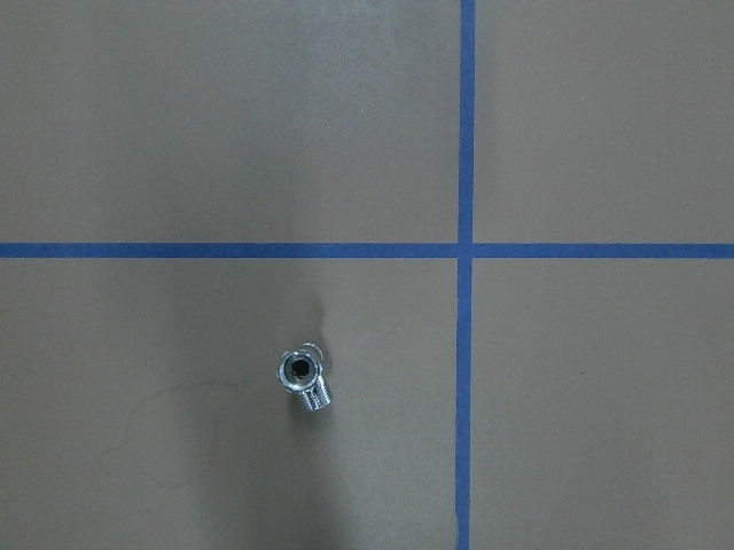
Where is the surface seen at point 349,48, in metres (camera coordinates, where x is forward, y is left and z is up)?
(0.356, 0.012, 0.151)

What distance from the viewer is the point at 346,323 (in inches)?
14.27

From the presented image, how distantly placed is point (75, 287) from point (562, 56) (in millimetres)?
365

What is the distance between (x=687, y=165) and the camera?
36.2 cm

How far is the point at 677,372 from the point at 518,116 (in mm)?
210

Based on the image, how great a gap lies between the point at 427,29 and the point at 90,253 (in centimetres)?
27.3

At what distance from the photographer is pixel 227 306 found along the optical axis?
36.0 cm

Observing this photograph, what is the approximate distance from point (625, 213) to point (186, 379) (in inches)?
12.67

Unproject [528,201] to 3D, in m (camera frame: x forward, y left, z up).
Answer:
(0.361, -0.110, 0.049)

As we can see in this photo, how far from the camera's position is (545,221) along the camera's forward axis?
0.36m

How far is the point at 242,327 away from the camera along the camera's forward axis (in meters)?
0.36

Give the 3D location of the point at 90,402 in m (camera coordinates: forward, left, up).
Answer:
(0.361, 0.189, -0.089)

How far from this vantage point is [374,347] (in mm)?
363

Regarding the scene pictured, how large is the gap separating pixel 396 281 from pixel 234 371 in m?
0.13

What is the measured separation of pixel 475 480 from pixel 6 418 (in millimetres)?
325

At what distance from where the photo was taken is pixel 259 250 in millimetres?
359

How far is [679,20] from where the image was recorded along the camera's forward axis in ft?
1.18

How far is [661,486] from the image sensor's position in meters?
0.37
